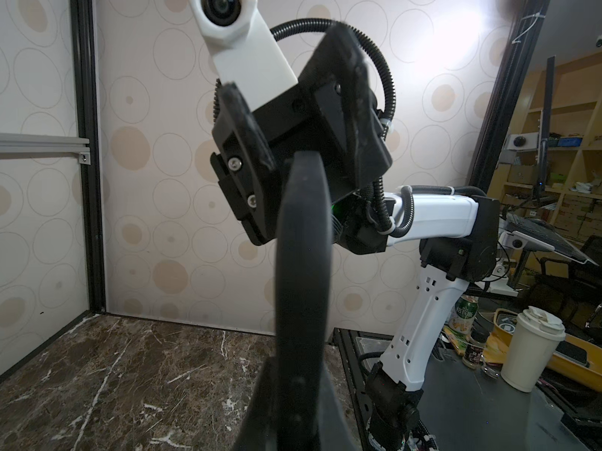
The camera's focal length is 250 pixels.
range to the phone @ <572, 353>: 1012 mm.
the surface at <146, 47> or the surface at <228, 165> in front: The surface at <228, 165>.
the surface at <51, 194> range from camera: 562 mm.
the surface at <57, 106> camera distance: 548 mm.
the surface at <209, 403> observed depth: 500 mm.
